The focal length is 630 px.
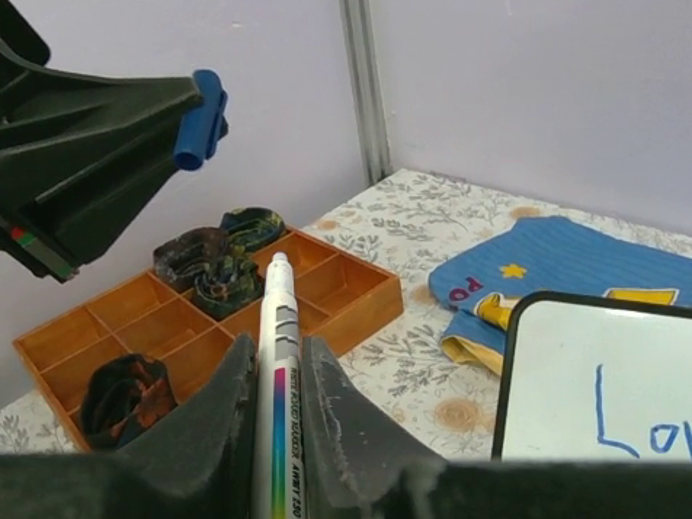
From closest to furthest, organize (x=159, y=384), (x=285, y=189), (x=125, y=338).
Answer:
(x=159, y=384)
(x=125, y=338)
(x=285, y=189)

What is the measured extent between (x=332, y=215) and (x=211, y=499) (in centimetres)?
84.5

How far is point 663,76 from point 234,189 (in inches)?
19.87

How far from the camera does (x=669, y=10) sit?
0.63 metres

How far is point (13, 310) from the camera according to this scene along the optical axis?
667mm

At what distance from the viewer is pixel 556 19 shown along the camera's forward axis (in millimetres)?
713

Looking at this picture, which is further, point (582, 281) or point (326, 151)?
point (326, 151)

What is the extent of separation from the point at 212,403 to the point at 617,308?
0.971 feet

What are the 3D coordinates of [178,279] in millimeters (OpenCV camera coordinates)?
(-190, 23, 694)

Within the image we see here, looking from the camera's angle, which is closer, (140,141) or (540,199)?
(140,141)

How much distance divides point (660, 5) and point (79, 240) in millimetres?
615

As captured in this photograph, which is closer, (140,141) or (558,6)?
(140,141)

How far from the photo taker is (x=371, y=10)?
2.895 ft

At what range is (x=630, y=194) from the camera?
0.76 m

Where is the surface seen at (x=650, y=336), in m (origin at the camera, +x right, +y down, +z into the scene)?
(0.155, 0.040, 0.337)

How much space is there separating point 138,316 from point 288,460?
64.3 cm

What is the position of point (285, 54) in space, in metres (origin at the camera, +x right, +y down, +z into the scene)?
(-0.082, -0.271, 0.834)

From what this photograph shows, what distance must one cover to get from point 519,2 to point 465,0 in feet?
0.24

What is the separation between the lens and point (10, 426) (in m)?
0.61

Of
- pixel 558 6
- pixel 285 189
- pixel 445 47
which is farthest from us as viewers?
pixel 285 189

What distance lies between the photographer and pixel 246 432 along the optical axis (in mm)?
95

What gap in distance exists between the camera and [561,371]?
35.7 cm

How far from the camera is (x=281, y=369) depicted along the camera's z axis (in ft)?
0.44
